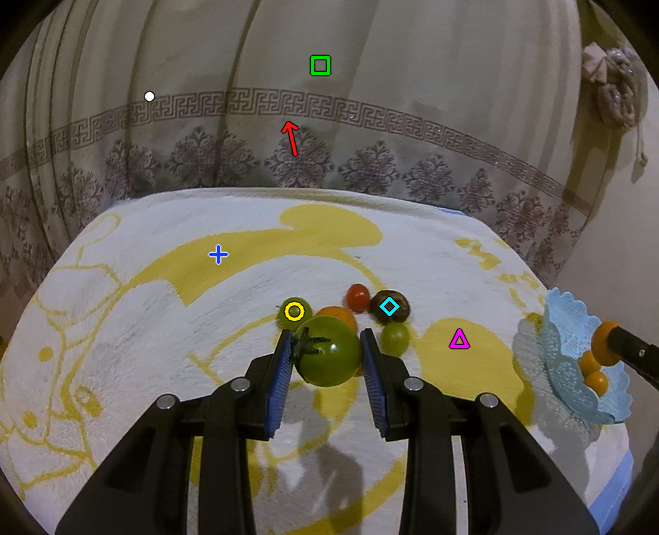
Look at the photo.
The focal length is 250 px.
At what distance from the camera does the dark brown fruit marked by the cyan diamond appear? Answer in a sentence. That's 9.4 inches.
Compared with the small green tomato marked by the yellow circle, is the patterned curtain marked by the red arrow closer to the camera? Nope.
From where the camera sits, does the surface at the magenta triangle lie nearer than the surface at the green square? Yep.
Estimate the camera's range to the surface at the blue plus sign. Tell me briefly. Looks like 10.6 inches.
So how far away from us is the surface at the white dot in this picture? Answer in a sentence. I'd estimate 11.4 inches.
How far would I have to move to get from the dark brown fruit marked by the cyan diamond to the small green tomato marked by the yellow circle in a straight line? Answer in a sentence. My estimate is 3.7 inches.
